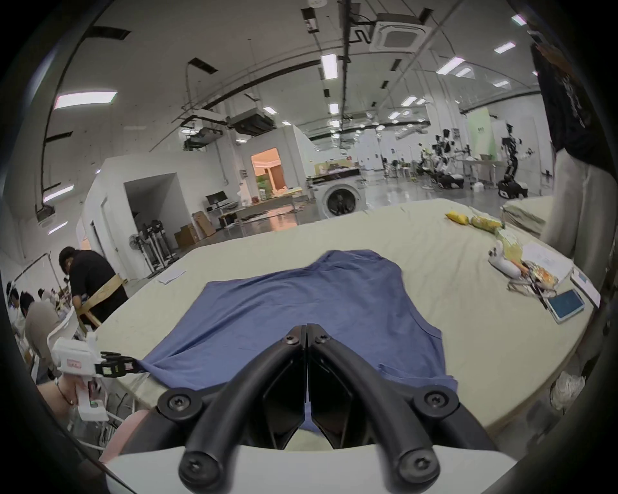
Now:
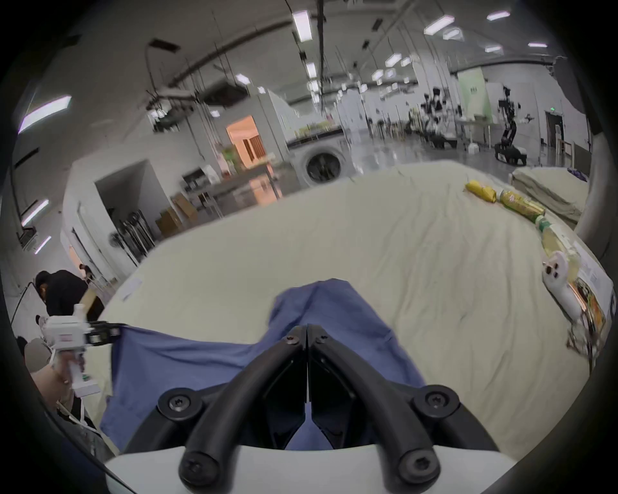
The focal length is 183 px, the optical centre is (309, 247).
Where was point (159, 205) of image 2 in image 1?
[180, 220]
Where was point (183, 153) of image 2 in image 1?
[209, 174]
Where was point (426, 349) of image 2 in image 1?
[405, 286]
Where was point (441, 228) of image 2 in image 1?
[421, 238]
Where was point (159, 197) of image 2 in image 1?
[181, 211]
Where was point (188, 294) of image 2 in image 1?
[245, 274]
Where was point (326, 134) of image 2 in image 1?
[343, 172]
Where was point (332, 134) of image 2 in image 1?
[349, 173]
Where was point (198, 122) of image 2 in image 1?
[225, 147]
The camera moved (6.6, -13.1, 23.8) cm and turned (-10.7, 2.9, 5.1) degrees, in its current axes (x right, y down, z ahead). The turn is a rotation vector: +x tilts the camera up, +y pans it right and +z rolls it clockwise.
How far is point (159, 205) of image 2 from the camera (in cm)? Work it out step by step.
Match in image 1: (180, 220)
Lens distortion: too large to triangulate
Estimated depth ≈ 426.3 cm
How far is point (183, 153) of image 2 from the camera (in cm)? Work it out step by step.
Match in image 1: (209, 174)
Lens distortion: too large to triangulate
Estimated depth ≈ 473.5 cm
